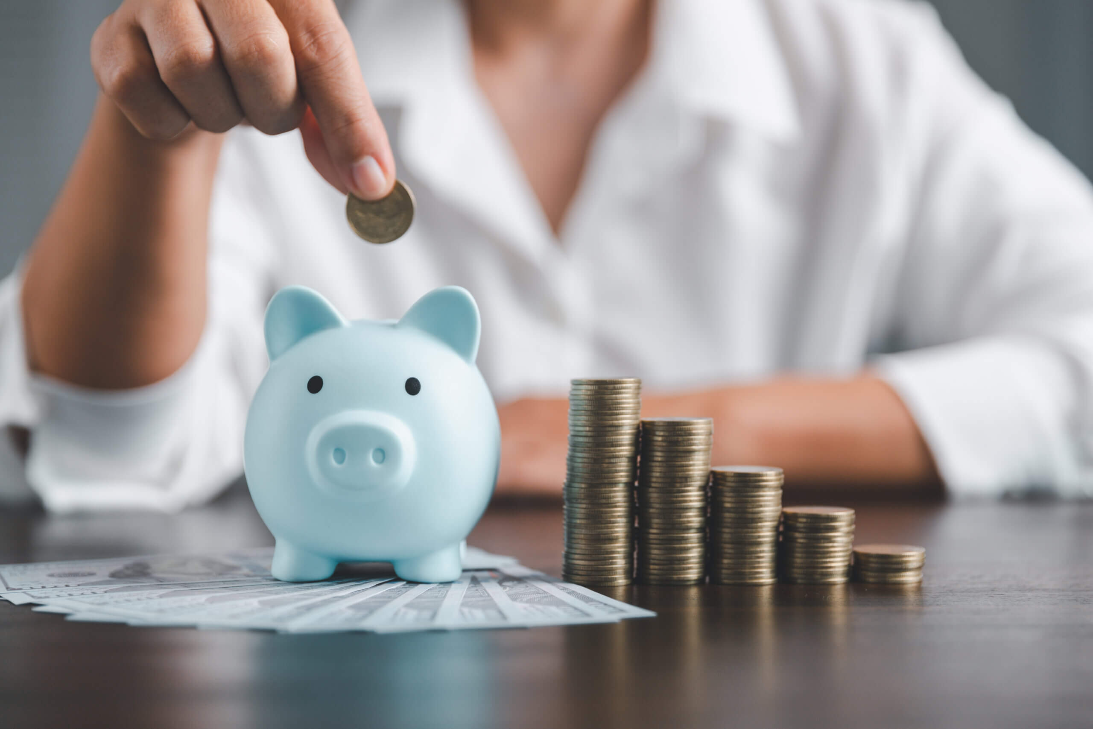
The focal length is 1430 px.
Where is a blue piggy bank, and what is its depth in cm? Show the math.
Pixel: (371, 437)
Edges: (364, 560), (377, 321)
Apparent size = √((377 − 364)² + (560 − 321)²) = 239 px
Actual size ≈ 7.5 cm
Depth = focal length × actual size / apparent size = 1430 × 7.5 / 239 = 44.9 cm
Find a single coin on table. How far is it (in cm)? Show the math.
Pixel: (381, 214)
Edges: (349, 224), (413, 206)
Apparent size = √((413 − 349)² + (224 − 206)²) = 66 px
Actual size ≈ 2.4 cm
Depth = focal length × actual size / apparent size = 1430 × 2.4 / 66 = 52.0 cm
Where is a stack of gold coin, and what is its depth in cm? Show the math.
Pixel: (601, 481)
Edges: (594, 584), (606, 380)
Apparent size = √((606 − 594)² + (584 − 380)²) = 204 px
Actual size ≈ 6.5 cm
Depth = focal length × actual size / apparent size = 1430 × 6.5 / 204 = 45.6 cm
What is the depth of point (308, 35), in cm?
50.5
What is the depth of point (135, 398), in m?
0.708
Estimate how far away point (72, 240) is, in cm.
66.2
